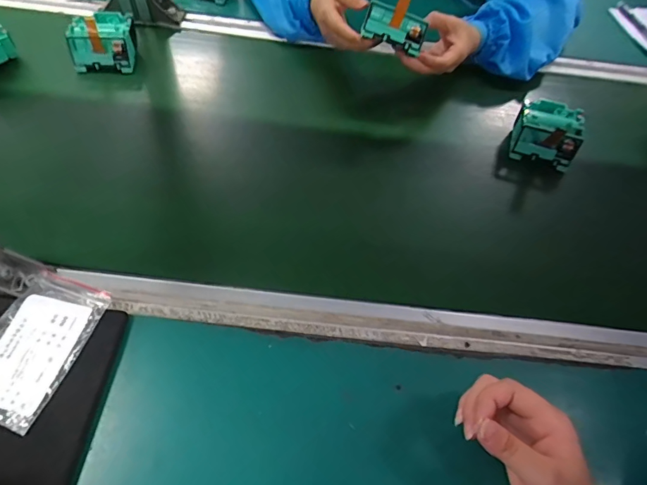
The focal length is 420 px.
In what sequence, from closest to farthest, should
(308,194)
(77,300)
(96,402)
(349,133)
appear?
(96,402), (77,300), (349,133), (308,194)

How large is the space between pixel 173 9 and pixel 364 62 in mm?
303

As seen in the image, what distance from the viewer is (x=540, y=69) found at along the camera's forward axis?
23.55 inches

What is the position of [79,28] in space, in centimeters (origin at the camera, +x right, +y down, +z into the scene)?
(-31.4, -27.6, 53.9)

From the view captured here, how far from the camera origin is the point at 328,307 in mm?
398

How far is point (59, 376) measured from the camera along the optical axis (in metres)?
0.334

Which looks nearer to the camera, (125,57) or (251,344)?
(251,344)

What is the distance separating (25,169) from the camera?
1.527 feet

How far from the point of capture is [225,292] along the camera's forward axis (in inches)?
15.55

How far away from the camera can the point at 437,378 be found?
1.186ft

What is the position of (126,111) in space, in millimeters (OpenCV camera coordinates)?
(-235, -157, 499)

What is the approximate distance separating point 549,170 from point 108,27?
1.925 feet

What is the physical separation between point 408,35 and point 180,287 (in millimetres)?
386

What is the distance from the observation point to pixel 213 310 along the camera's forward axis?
0.386 meters

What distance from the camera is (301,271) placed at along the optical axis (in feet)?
2.058

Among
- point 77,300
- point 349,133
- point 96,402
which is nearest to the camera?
point 96,402

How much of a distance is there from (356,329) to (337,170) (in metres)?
0.239

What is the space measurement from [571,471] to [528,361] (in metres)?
0.124

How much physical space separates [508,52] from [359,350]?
46.1 centimetres

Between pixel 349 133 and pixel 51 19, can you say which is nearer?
pixel 349 133

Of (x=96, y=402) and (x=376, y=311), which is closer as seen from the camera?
(x=96, y=402)

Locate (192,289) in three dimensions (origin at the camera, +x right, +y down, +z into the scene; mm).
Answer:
(-124, 44, 396)

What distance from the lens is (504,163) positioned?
51.5cm
